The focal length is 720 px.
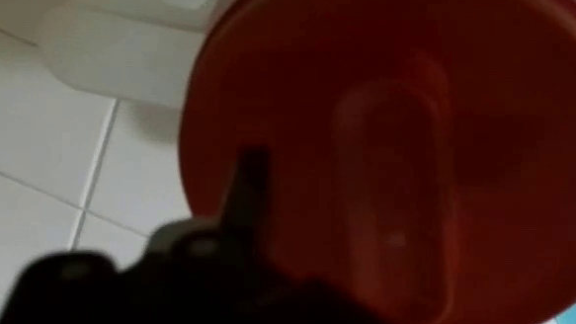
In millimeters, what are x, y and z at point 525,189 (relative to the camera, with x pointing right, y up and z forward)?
(58, -7, 176)

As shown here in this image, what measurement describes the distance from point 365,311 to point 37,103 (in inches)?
17.54

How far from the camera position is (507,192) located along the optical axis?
178mm

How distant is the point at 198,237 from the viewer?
0.388ft

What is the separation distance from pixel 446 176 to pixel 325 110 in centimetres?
3.3

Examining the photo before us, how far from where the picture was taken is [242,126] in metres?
0.182

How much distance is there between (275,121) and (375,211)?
33 mm

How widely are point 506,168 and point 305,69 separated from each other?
54mm

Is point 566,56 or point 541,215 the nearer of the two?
point 566,56

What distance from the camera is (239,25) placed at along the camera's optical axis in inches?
6.76

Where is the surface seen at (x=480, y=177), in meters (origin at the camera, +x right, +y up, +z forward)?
(0.048, -0.004, 0.177)

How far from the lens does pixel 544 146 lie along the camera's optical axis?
0.557 feet

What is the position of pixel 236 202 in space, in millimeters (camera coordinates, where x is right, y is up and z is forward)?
(-9, -7, 133)

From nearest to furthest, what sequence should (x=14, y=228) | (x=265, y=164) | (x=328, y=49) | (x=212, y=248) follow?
(x=212, y=248) < (x=265, y=164) < (x=328, y=49) < (x=14, y=228)

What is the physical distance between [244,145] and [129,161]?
337 millimetres

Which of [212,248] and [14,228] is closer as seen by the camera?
[212,248]

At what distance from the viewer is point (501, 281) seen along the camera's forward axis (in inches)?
7.46

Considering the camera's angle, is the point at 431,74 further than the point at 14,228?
No

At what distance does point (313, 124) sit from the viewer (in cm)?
17.8

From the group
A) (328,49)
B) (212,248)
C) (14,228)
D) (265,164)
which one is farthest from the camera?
(14,228)

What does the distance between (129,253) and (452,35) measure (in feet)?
1.410

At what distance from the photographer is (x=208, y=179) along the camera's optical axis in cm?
19.0

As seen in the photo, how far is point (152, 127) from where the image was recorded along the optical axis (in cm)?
48.9
